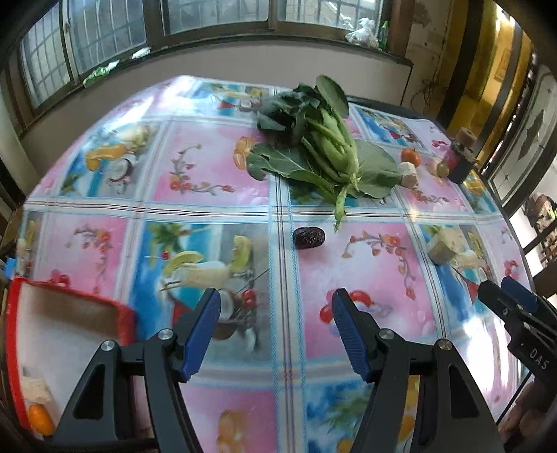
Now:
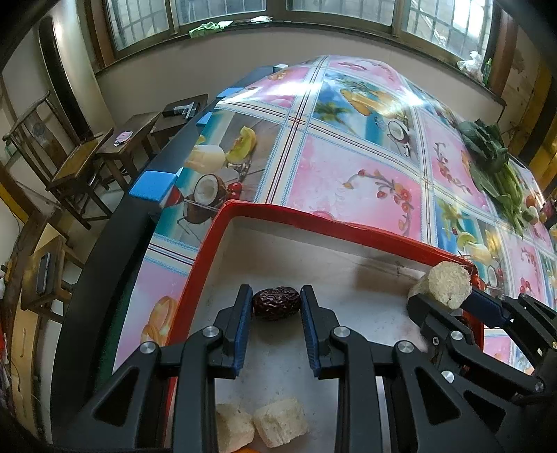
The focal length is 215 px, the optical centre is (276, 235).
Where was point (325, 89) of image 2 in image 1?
[76, 159]
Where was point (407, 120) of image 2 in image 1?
[143, 146]
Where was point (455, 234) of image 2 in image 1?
[166, 258]
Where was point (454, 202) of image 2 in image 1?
[182, 218]
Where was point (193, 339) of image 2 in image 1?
on the gripper
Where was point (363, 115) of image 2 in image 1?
[92, 171]
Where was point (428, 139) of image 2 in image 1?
[167, 153]
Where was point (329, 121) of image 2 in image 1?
[66, 194]
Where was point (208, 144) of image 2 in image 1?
[20, 239]
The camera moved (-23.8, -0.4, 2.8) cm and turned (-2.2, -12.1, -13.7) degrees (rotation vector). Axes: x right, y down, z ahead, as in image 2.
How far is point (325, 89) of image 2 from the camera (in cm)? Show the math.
In image 1: (76, 159)
Lens distortion: too large to triangulate
Depth by eye ~ 18.5 cm
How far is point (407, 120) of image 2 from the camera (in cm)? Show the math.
In image 1: (143, 146)
Lens distortion: too large to triangulate
Depth by eye ~ 19.6 cm
